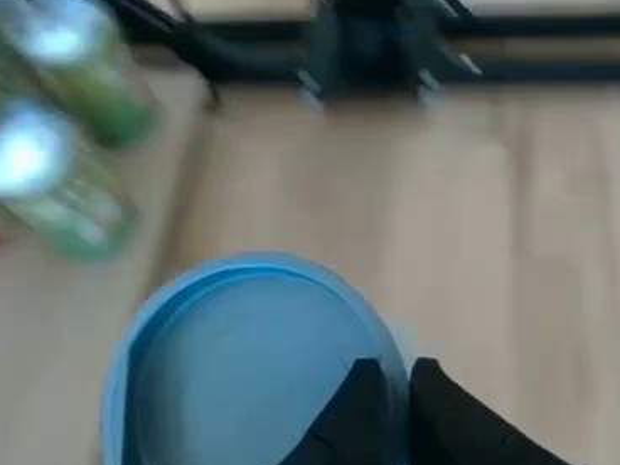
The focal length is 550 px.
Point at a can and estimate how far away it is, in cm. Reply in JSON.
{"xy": [39, 167], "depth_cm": 33.1}
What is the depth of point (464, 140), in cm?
46.7
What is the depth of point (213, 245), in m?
0.46
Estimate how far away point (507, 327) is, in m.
0.40
